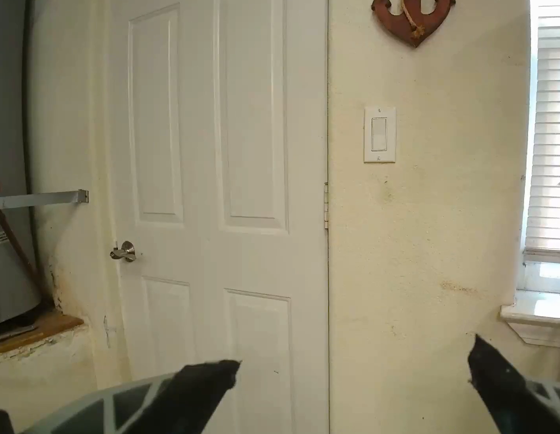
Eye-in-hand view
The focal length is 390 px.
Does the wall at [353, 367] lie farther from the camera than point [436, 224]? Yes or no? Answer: Yes
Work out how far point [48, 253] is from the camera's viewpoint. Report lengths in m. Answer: The depth of point [48, 253] is 1.541 m.
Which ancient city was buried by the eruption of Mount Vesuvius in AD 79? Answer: Pompeii was buried by that eruption, along with nearby towns such as Herculaneum.
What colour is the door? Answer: The door is white.
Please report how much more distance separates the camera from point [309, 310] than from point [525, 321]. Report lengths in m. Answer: The range offset of point [309, 310] beyond point [525, 321] is 0.330 m.
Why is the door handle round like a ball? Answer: It isn't; it's a lever handle.
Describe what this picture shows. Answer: It shows a closed panelled door in a room, with a light switch and an anchor-shaped decoration beside it, a window with blinds on the right, and dark gripper fingers at the bottom.
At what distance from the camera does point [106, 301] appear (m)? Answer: Point [106, 301] is at a depth of 1.385 m.
